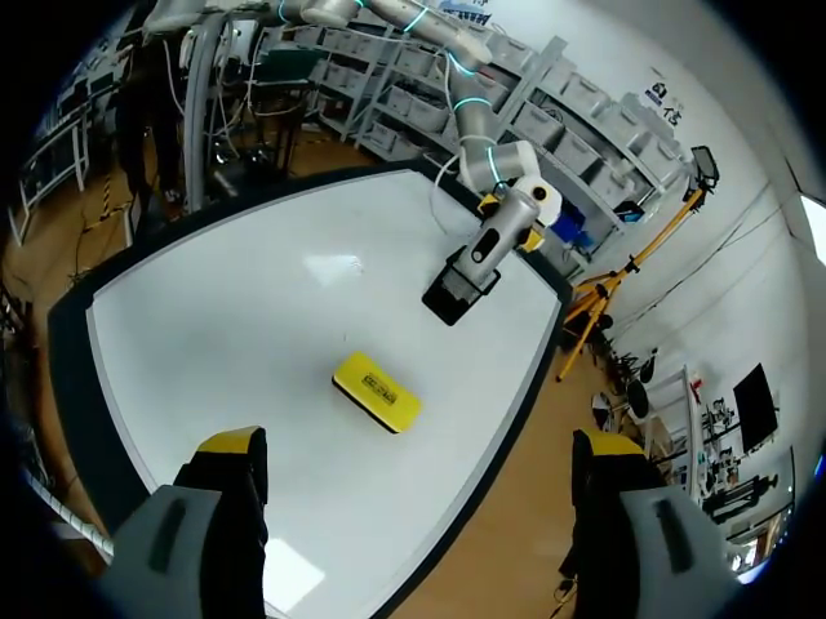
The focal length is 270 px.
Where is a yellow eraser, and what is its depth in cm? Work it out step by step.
Position in the image: (363, 381)
Opposite edges: (342, 364), (412, 422)
Apparent span = √((412 - 342)² + (422 - 364)²) = 91 px
Physical span ≈ 10.8 cm
Depth = focal length × physical span / apparent span = 270 × 10.8 / 91 = 32.0 cm
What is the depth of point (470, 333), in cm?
46.6
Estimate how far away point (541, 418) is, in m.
1.46
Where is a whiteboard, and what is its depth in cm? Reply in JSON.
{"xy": [227, 332], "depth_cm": 28.8}
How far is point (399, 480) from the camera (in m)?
0.28
